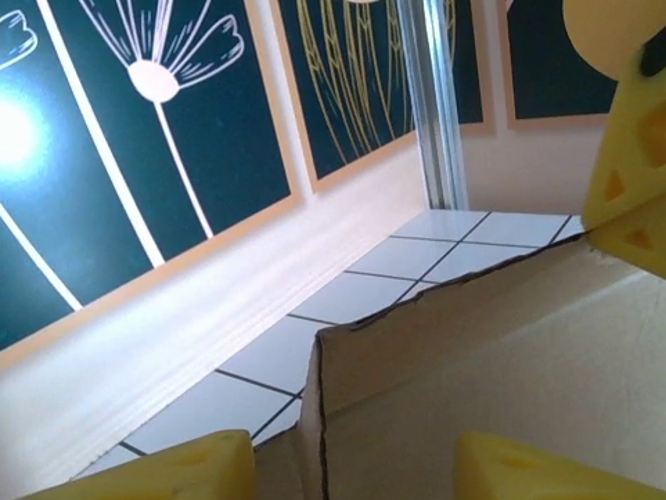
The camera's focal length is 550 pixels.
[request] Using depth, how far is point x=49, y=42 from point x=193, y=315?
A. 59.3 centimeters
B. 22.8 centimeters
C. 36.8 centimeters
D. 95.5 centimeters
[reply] B
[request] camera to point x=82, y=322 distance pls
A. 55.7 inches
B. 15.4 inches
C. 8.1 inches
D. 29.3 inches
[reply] B
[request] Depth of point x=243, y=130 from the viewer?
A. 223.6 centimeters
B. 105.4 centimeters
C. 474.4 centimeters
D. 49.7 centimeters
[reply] D
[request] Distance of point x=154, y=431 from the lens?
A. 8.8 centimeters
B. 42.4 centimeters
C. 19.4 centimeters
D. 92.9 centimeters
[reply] B
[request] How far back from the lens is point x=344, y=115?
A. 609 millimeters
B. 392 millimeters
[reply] A
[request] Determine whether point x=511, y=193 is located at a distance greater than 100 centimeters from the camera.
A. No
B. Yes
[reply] A
